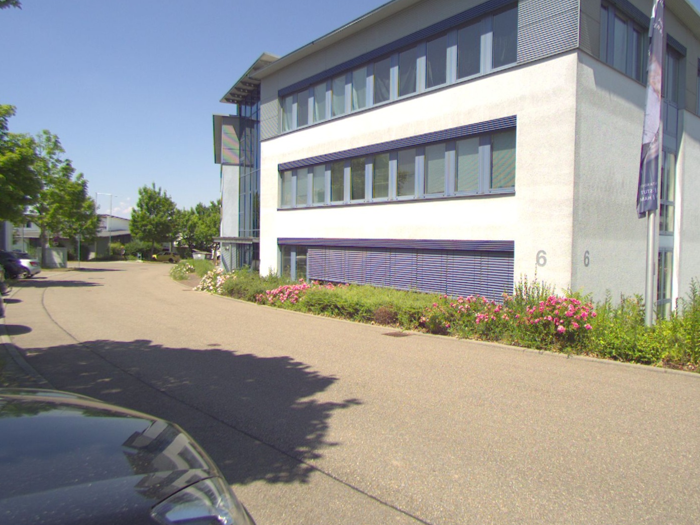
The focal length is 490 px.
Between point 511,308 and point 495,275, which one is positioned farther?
point 495,275

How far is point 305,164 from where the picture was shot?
20.8 m

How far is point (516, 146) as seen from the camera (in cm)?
1310

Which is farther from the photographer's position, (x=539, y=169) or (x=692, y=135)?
(x=692, y=135)

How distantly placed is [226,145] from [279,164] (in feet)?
32.8

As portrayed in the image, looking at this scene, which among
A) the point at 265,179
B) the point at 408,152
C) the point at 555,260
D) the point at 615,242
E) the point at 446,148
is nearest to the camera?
the point at 555,260

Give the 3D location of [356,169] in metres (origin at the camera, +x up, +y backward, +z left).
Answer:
(3.74, -20.46, -0.28)

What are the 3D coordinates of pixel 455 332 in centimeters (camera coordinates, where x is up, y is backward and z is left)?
(-134, -987, -214)

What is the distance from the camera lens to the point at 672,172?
1648cm

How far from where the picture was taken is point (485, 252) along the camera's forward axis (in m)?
13.8

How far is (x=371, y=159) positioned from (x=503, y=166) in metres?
5.50

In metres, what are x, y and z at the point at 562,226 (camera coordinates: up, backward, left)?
(0.85, -11.94, -5.21)

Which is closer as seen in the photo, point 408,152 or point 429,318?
point 429,318

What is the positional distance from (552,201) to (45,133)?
37483 millimetres

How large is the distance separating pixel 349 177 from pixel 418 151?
3612 mm

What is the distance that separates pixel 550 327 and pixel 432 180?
8105 millimetres

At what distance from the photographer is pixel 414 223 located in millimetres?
15798

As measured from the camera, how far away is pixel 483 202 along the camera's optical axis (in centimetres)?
1372

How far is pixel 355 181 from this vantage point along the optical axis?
2036cm

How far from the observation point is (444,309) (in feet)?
32.9

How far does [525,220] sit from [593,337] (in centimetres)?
526

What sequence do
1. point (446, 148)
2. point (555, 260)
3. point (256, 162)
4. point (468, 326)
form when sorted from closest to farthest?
point (468, 326), point (555, 260), point (446, 148), point (256, 162)

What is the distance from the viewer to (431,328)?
1045 cm
